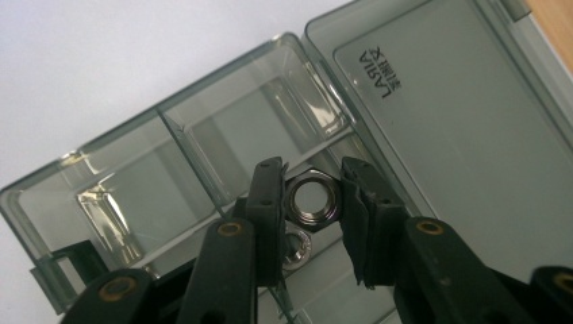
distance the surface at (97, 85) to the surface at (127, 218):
0.07 m
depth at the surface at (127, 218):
0.15 m
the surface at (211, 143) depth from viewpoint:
0.15 m
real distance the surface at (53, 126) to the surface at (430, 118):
0.20 m
